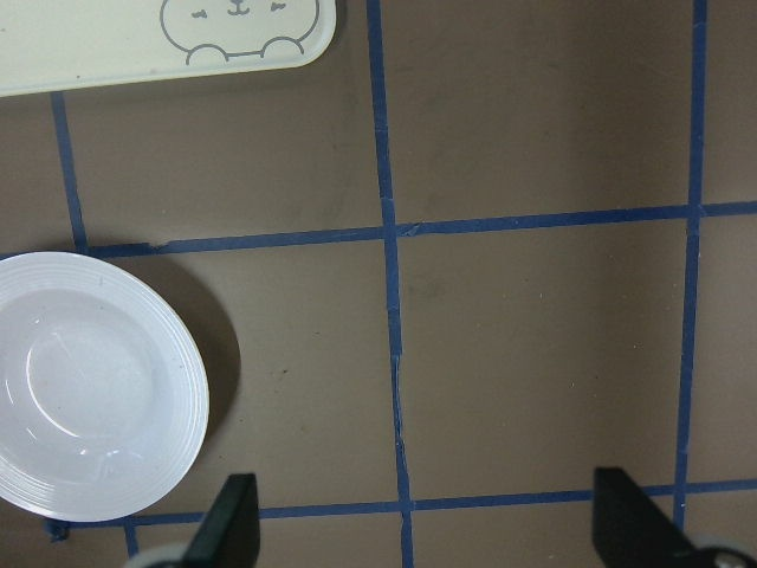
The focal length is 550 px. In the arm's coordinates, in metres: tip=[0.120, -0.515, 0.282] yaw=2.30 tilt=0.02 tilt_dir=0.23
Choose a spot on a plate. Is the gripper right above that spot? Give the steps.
Plate: pixel (103, 383)
Going straight down, the gripper lands at: (400, 308)
Gap right in the image ≈ -0.250 m
Gap up in the image ≈ -0.057 m
Image right, in the arm's axes = (cos(yaw), sin(yaw)) = (cos(2.30), sin(2.30)) = (-0.666, 0.746)
Image up, in the arm's axes = (-sin(yaw), cos(yaw)) = (-0.746, -0.666)
Move = gap right × image right + gap up × image up = -0.250 × (-0.666, 0.746) + (-0.057) × (-0.746, -0.666) = (0.209, -0.149) m
Target = tip + move = (0.120, -0.515) + (0.209, -0.149) = (0.329, -0.664) m
Distance to move = √(0.209² + (-0.149)²) = 0.257 m
Lined up (within 0.02 m)? 0.257 ≥ 0.02, so no
